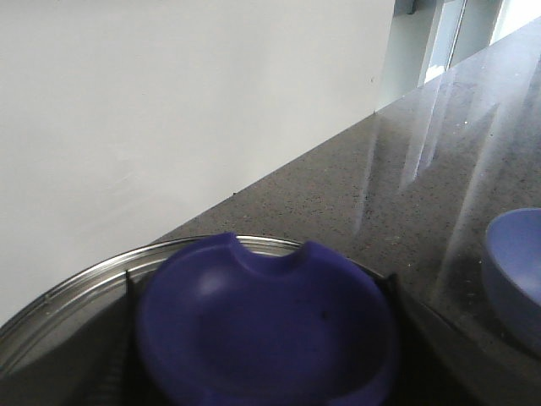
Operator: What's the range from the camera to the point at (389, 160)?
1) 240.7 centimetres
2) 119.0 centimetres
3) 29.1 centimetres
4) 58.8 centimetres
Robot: 4
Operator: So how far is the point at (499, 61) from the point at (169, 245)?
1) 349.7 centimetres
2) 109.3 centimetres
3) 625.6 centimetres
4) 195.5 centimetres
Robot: 2
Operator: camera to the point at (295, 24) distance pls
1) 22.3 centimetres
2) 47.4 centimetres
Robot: 2
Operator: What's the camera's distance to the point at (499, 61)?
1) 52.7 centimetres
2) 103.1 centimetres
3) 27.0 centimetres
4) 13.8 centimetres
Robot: 2
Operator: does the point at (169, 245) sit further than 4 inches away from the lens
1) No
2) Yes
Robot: 2
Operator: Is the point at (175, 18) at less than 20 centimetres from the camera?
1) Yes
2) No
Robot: 2
